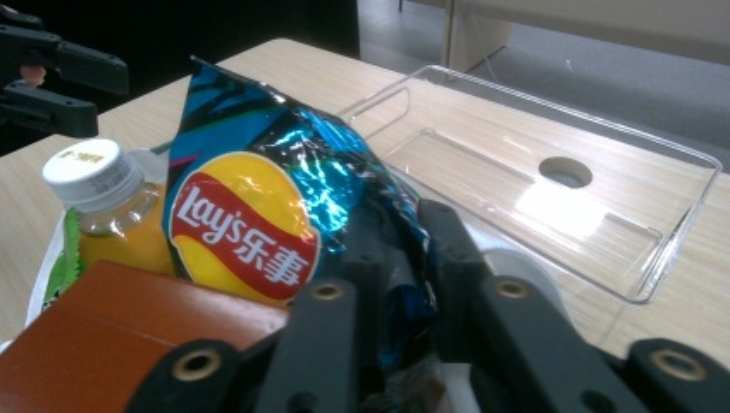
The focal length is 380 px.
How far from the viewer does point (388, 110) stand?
49.0 cm

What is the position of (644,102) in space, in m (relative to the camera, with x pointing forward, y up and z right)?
(1.648, 0.466, 1.241)

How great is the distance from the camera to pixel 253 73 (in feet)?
1.938

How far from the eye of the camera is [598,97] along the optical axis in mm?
1700

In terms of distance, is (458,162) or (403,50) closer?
(458,162)

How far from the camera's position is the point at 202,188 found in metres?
0.115

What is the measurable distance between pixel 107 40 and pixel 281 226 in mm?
1321

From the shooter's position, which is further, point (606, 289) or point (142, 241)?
point (606, 289)

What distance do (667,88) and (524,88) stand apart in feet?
2.099

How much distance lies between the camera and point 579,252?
1.032ft

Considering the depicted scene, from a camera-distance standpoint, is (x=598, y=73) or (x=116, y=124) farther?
(x=598, y=73)

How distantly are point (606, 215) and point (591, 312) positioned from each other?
0.362ft

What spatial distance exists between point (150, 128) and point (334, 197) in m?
0.486

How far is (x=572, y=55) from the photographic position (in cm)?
200.2

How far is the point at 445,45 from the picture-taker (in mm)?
1670

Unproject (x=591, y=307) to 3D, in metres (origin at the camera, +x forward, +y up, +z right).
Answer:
(0.278, -0.075, 0.169)

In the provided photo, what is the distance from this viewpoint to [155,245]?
0.168m
